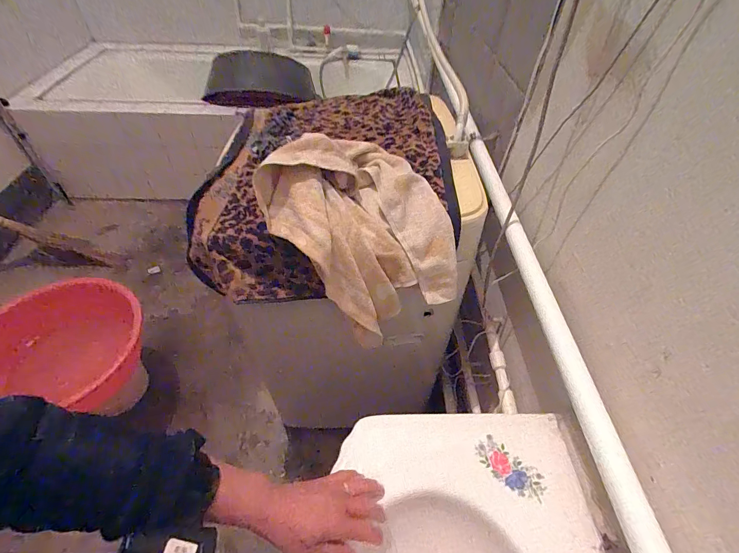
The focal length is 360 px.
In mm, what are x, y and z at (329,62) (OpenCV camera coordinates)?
(-236, -1250, 2122)

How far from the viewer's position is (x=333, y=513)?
0.38 meters

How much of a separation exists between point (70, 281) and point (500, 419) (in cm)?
128.7

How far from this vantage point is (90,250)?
5.246ft

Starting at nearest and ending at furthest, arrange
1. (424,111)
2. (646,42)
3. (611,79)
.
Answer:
(646,42) → (611,79) → (424,111)

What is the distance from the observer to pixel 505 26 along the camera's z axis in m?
0.87

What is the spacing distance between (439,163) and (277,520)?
55.2 centimetres

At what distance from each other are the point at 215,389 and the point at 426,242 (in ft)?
3.56

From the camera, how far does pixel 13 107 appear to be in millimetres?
1517

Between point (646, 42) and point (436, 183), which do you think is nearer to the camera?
point (646, 42)

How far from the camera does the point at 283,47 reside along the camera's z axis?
2.09 metres

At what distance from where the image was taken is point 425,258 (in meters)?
0.55

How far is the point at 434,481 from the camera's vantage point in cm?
47.6

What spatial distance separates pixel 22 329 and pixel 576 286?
150.5cm

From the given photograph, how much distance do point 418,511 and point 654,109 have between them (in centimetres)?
56.0

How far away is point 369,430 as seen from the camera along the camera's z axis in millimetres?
516

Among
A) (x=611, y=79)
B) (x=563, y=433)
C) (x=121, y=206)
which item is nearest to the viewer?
(x=611, y=79)

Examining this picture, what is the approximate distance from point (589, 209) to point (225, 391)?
1.22 meters

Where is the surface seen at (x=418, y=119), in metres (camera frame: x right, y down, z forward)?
(0.099, -0.317, 0.731)

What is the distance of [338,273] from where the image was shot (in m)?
0.54

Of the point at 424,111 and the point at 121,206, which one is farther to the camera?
the point at 121,206

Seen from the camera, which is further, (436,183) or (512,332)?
(512,332)

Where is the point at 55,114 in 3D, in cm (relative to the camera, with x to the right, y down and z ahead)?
(-135.3, -69.7, 156.3)
